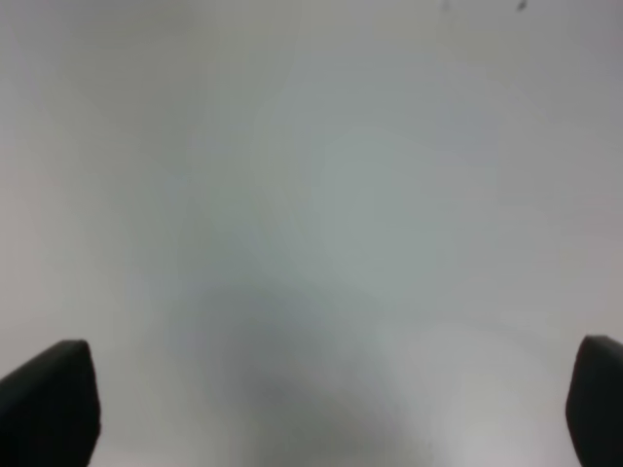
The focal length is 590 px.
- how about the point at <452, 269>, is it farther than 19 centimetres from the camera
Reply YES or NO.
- YES
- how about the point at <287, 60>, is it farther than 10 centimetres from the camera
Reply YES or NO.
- YES
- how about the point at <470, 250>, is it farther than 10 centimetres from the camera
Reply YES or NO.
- YES
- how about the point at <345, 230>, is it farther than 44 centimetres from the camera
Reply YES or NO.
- NO
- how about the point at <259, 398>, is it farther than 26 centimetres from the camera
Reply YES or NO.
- YES
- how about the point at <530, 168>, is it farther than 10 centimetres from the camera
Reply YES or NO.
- YES
